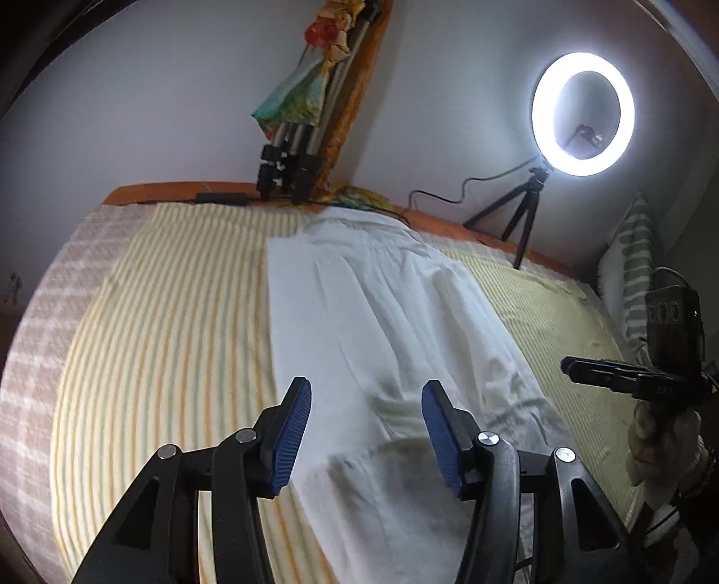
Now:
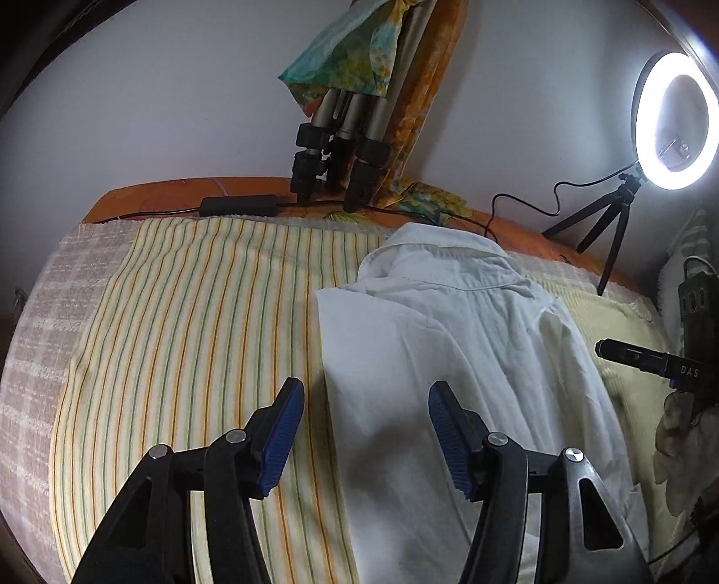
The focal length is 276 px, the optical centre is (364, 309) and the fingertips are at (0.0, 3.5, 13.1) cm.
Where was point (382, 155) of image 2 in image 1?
[316, 165]
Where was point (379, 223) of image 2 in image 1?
[315, 211]
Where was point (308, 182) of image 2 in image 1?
[268, 184]
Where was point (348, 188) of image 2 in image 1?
[295, 188]
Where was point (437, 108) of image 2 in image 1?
[360, 128]
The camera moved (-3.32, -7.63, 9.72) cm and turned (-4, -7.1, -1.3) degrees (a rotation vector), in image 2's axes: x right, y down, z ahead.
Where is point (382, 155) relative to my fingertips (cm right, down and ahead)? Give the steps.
In image 1: (316, 165)
Lens distortion: too large to triangulate
Estimated depth ≈ 20.9 cm
Right of the camera ≈ 1.5 cm
Down from the camera ≈ -13.2 cm
Offset = (right, down, depth) - fingertips = (1.5, -13.2, 20.9) - (0.0, 3.5, 13.1) = (1.5, -16.7, 7.8) cm
Between the fingers? no
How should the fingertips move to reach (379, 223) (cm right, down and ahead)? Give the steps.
In image 1: (315, 211)
Lens distortion: too large to triangulate
Estimated depth ≈ 24.3 cm
Right of the camera ≈ 1.3 cm
Down from the camera ≈ -7.9 cm
Offset = (right, down, depth) - fingertips = (1.3, -7.9, 24.3) - (0.0, 3.5, 13.1) = (1.3, -11.4, 11.2) cm
Between the fingers? no
